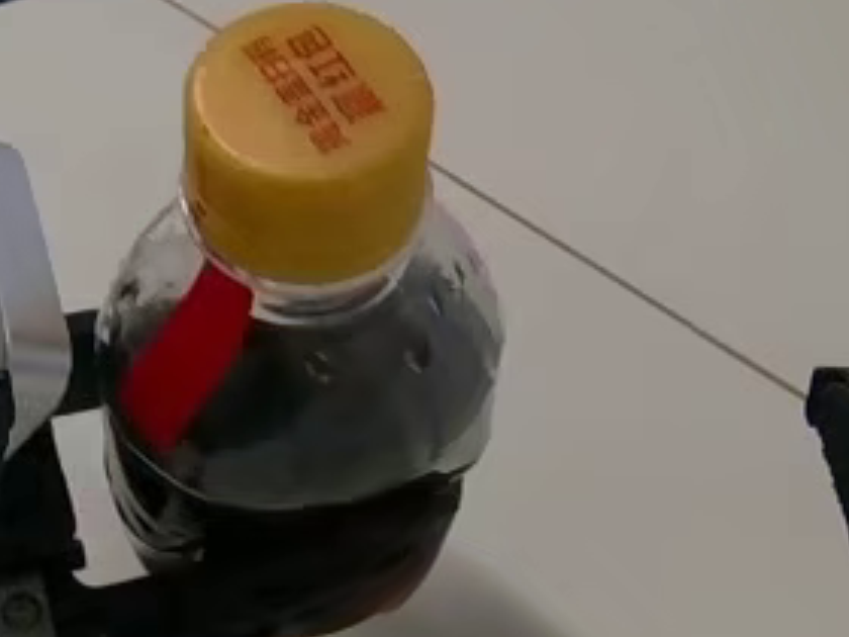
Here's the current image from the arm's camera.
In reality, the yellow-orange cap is 2.6 cm wide.
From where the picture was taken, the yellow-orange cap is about 12.4 cm away.
